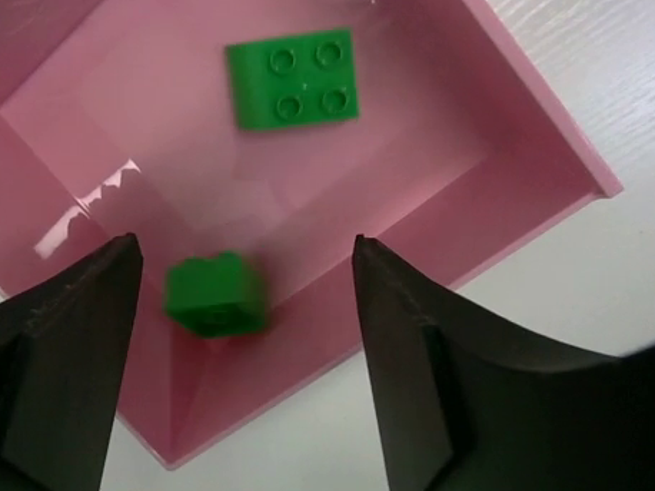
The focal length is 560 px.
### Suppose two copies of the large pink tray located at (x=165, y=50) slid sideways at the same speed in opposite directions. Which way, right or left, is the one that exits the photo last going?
right

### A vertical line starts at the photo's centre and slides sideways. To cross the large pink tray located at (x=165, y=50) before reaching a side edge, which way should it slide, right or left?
left

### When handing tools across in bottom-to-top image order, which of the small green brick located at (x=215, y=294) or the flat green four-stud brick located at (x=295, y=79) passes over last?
the flat green four-stud brick

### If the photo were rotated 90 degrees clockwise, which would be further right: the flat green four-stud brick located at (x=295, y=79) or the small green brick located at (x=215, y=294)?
the flat green four-stud brick

